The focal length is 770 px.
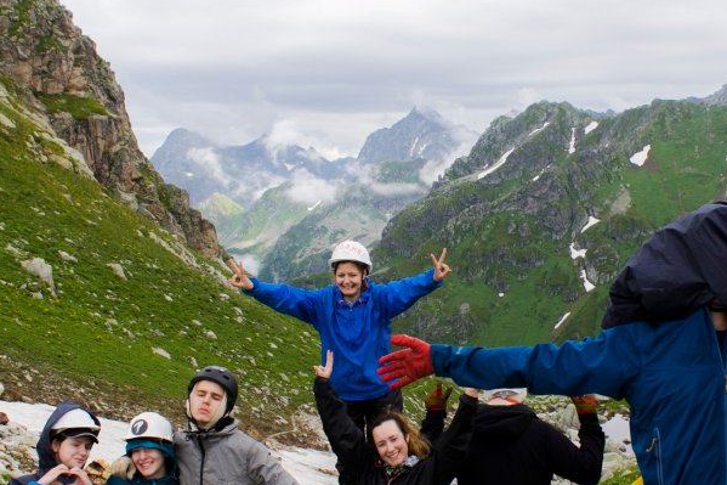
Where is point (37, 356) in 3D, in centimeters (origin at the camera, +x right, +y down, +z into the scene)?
(-1084, 391, 2735)

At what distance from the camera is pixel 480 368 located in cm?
570

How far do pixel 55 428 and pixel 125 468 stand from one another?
75 centimetres

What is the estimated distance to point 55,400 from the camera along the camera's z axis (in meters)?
24.3

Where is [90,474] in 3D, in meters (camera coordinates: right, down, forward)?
(-2.73, 2.37, 8.10)

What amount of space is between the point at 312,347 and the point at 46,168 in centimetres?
2110

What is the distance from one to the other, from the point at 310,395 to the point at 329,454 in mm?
7033

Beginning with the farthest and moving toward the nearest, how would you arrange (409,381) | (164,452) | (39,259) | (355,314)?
(39,259), (355,314), (164,452), (409,381)

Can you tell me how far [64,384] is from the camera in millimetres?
25932

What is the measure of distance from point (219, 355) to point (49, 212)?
13955 millimetres

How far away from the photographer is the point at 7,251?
3667 centimetres

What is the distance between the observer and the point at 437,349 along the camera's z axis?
5883mm

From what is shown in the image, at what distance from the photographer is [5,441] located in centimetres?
1876

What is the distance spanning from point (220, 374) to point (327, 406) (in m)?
1.13

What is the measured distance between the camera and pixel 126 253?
46133 mm

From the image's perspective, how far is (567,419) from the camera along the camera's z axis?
4109 centimetres

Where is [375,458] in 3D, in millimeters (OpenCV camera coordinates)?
(144, 2217, 7797)

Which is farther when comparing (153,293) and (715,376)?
(153,293)

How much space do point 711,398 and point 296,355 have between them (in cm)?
3960

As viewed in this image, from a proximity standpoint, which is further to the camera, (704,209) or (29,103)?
(29,103)

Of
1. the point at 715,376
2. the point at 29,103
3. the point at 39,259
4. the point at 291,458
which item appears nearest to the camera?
the point at 715,376

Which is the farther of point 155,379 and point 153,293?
point 153,293

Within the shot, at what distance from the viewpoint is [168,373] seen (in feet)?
107
